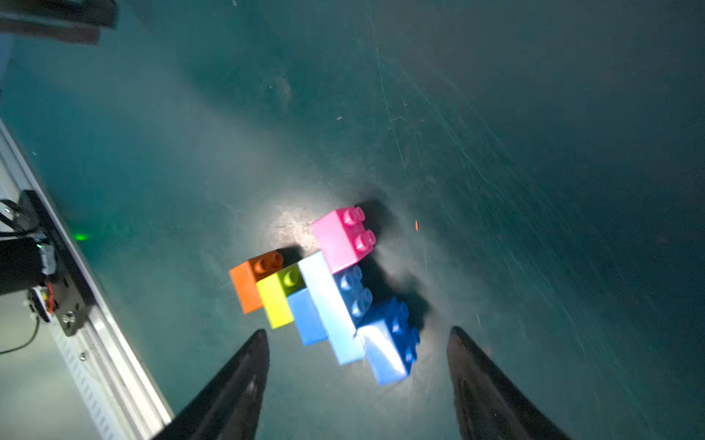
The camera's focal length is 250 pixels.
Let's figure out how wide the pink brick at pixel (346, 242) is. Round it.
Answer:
about 0.03 metres
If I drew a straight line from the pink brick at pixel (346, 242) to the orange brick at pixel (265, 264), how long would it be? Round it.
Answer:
about 0.07 metres
